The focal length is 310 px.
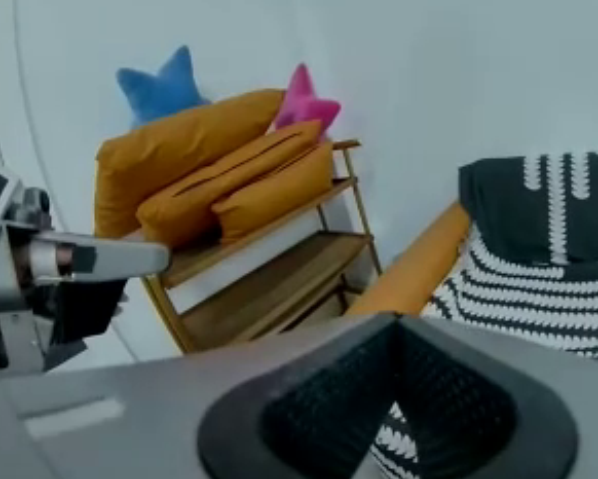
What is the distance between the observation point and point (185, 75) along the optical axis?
2.711 feet

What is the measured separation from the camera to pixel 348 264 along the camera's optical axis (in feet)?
3.429

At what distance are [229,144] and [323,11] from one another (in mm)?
718

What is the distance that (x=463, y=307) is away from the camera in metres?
0.674

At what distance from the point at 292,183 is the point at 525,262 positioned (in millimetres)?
697

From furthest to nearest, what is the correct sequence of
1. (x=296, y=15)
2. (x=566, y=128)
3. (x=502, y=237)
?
(x=296, y=15) → (x=502, y=237) → (x=566, y=128)

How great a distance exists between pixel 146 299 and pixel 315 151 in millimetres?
686

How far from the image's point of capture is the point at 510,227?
0.748m

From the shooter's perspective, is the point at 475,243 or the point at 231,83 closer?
the point at 475,243

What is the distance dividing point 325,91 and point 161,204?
0.824 metres

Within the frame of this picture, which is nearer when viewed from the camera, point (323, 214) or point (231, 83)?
point (231, 83)

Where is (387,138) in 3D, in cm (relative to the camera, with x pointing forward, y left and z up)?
(105.2, -31.1, 36.2)

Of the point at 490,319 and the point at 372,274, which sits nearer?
the point at 490,319

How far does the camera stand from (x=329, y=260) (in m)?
1.095

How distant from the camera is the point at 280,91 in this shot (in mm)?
863

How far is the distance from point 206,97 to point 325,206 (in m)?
0.613

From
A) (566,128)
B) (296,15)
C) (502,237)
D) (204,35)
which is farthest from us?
(296,15)

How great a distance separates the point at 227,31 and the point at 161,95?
0.361m

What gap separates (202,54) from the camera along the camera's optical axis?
2.973 feet

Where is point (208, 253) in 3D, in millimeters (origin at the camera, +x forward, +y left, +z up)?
(793, 219, -37)

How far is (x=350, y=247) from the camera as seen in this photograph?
1.103m

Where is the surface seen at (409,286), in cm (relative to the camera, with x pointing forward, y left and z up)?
(65.0, -23.3, -10.9)

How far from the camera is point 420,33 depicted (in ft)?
2.524
